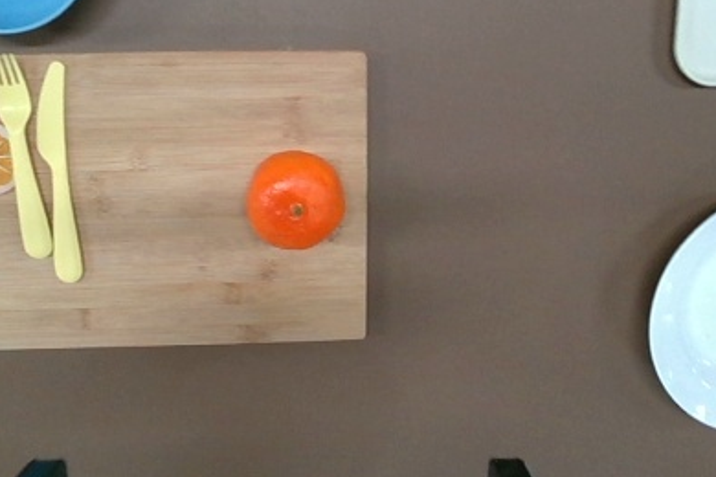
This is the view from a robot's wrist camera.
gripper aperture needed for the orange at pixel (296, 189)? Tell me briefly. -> 7.1 centimeters, roughly.
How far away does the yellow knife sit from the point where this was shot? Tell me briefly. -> About 53.5 centimeters.
